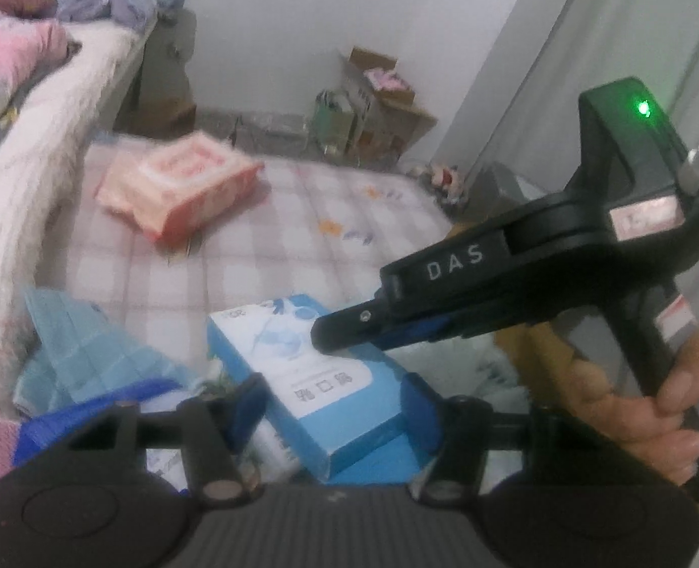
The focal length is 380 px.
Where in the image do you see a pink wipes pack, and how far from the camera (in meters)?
[180,191], 0.351 meters

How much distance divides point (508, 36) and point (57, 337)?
1.76 m

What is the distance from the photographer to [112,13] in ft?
2.67

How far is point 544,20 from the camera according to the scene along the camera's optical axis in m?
1.21

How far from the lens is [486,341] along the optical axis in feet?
0.93

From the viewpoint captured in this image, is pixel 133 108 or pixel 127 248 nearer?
pixel 127 248

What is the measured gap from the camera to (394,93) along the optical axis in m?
1.58

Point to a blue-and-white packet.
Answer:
[95, 403]

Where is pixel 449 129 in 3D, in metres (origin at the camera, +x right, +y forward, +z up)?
(0.455, 1.565, 0.698)

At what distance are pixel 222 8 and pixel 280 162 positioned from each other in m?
1.38

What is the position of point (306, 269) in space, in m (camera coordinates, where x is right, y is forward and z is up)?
(-0.047, 0.416, 0.017)

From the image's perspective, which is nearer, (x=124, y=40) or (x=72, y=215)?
(x=72, y=215)

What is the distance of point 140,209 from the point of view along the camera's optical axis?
0.34m

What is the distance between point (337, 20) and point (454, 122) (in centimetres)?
77.8

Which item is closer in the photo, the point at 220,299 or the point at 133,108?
the point at 220,299

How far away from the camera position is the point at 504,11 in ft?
3.87

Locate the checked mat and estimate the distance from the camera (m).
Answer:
(291, 231), 0.454 m

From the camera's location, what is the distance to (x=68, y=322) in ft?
0.72

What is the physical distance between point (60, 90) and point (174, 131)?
0.88m

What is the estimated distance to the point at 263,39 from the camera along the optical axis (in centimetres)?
149.2
